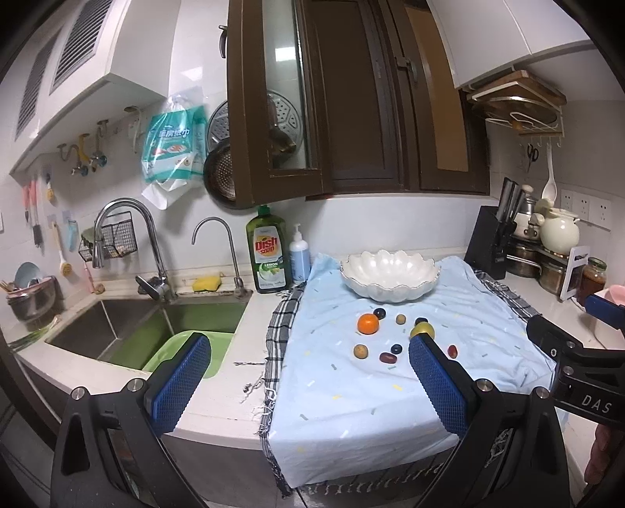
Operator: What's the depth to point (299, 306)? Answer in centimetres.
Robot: ~60.0 centimetres
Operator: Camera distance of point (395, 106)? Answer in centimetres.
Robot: ~71.2 centimetres
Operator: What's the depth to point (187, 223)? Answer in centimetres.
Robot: ~74.4 centimetres
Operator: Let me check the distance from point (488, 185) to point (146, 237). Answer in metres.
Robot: ~1.388 metres
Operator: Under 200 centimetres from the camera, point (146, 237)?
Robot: Yes
